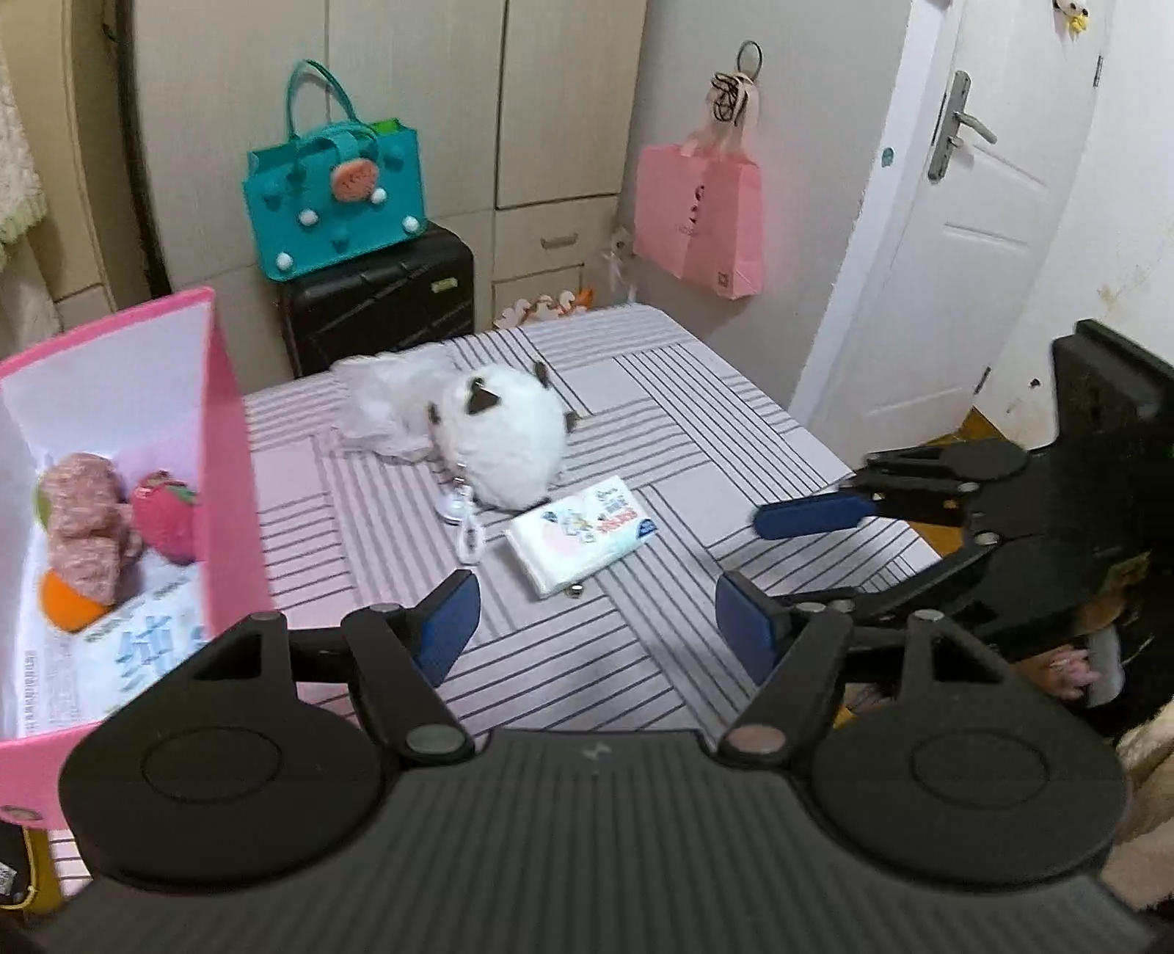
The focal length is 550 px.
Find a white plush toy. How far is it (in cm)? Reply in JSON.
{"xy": [499, 422], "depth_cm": 29.7}
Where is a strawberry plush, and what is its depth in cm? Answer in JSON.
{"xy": [161, 501], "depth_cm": 22.7}
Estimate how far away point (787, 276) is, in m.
0.92
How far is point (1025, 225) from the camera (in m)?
0.96
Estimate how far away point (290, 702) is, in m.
0.06
